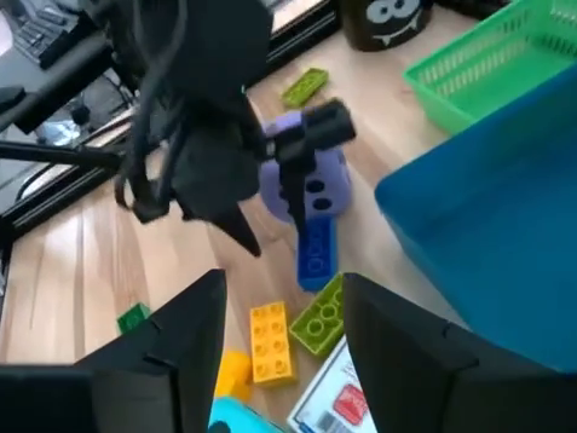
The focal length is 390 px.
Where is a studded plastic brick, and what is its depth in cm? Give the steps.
Location: (272, 373)
Edge pixels: (264, 306), (274, 383)
Span in the image = sqrt((274 - 264)**2 + (383 - 306)**2) = 78 px
Actual span ~ 6.4 cm
Distance from the camera = focal length * actual span / span in the image = 390 * 6.4 / 78 = 32.0 cm
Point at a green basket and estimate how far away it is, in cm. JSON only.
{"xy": [543, 34], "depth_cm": 38.0}
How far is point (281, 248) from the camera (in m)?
0.396
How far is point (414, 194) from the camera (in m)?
0.316
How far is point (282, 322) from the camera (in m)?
0.325
